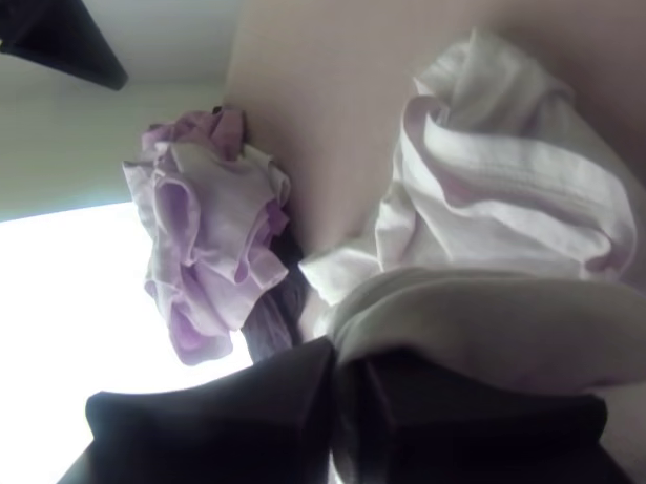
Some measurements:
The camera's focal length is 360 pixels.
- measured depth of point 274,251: 13.6 inches
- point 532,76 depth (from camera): 5.0 inches
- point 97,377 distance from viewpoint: 20.0 inches
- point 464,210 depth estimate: 5.5 inches
